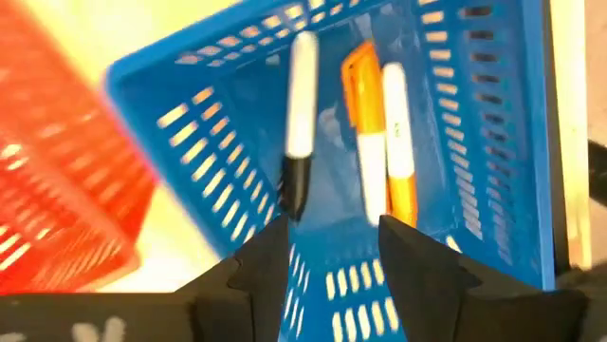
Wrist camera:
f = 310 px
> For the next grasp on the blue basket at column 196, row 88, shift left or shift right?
Should be left.
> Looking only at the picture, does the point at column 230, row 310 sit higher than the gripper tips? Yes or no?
No.
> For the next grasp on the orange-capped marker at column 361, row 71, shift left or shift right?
Should be right.
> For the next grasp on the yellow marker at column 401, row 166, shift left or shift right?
Should be right.
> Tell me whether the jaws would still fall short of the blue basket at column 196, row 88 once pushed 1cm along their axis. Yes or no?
yes
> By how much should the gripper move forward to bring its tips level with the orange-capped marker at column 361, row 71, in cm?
The orange-capped marker at column 361, row 71 is 3.6cm ahead.
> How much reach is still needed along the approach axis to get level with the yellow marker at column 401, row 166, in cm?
That'd be 3.8cm.
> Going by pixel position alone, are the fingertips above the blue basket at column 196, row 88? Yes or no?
No.
